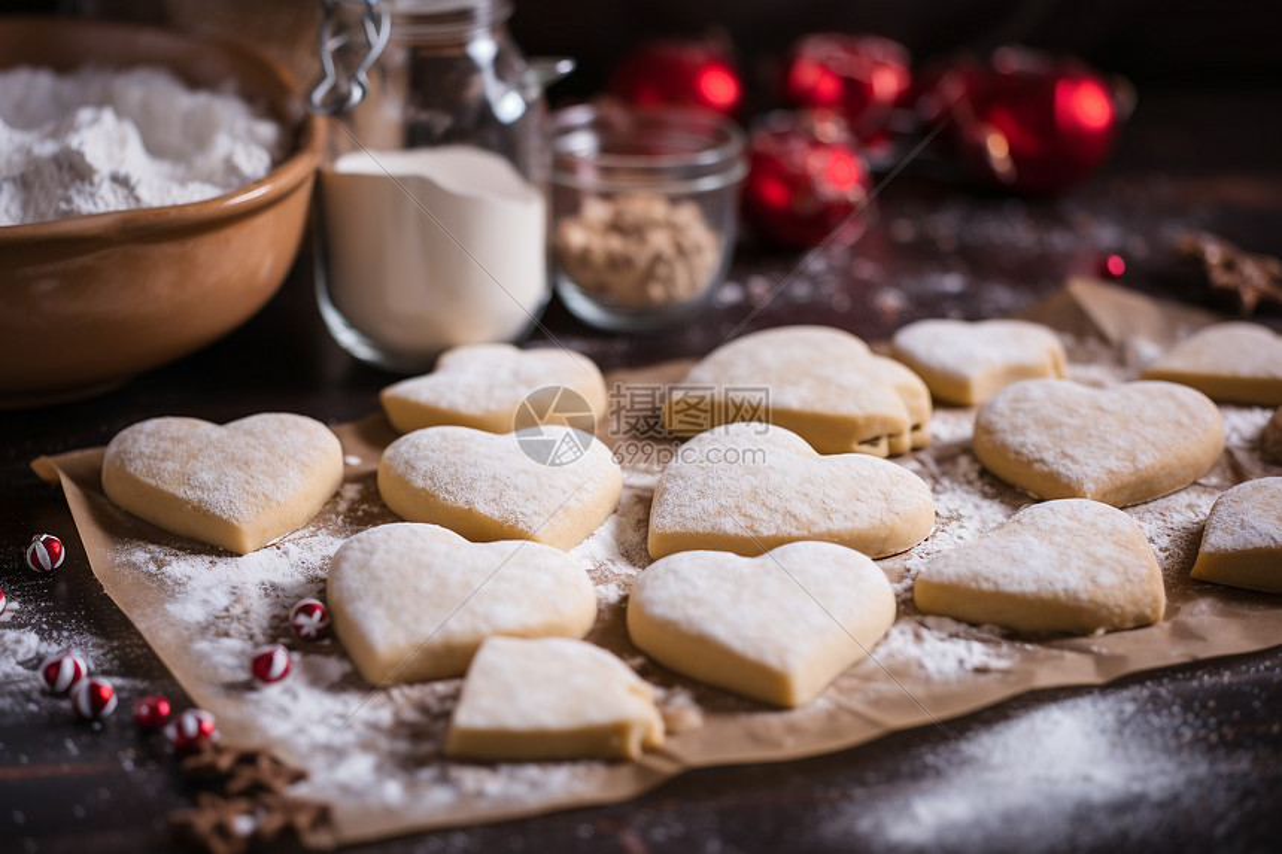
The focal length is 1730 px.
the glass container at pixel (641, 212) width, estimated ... 0.07 m
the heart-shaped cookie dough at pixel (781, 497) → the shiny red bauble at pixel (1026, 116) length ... 0.25 m
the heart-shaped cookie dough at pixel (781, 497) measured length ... 0.07 m
